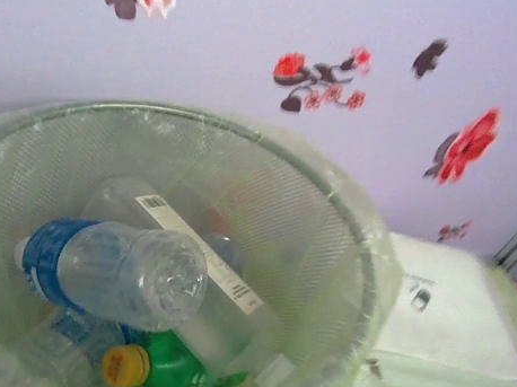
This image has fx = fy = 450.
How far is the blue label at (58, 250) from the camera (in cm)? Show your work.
Physical size ≈ 5.7 cm
Endpoints: (50, 301), (63, 219)
Apparent size = sqrt((63 - 50)^2 + (301 - 219)^2) = 83 px
Distance = focal length * physical size / apparent size = 450 * 5.7 / 83 = 30.9 cm
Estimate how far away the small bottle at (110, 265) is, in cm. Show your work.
Physical size ≈ 5.9 cm
Endpoints: (102, 317), (117, 223)
Apparent size = sqrt((117 - 102)^2 + (317 - 223)^2) = 95 px
Distance = focal length * physical size / apparent size = 450 * 5.9 / 95 = 27.9 cm
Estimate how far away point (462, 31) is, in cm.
46.7
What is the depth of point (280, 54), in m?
0.430
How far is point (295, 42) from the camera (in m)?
0.425
